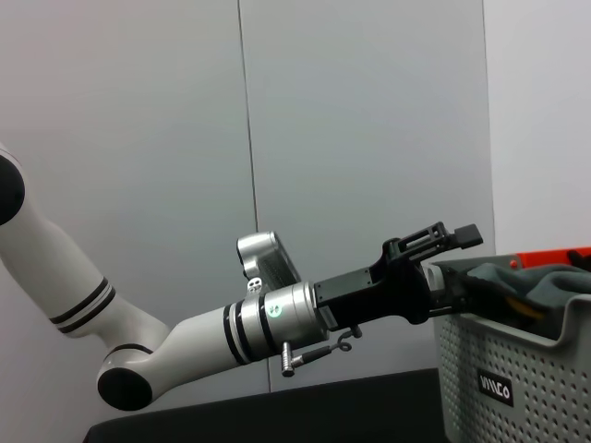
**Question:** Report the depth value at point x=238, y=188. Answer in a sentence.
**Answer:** The camera sees point x=238, y=188 at a depth of 84.4cm.

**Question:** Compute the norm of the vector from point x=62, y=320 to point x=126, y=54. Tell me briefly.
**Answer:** Straight-line distance, point x=62, y=320 to point x=126, y=54: 45.0cm.

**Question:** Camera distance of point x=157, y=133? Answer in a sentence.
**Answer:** The depth of point x=157, y=133 is 82.4cm.

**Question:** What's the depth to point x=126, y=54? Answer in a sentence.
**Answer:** The distance from the camera to point x=126, y=54 comes out to 81.7cm.

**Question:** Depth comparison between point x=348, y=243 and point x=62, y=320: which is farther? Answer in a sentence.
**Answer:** Between point x=348, y=243 and point x=62, y=320, the object deeper in the scene is point x=348, y=243.

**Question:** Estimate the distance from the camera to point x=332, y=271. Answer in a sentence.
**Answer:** Looking through the camera, point x=332, y=271 is about 86.4cm away.

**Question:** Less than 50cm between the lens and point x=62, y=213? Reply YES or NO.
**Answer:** NO

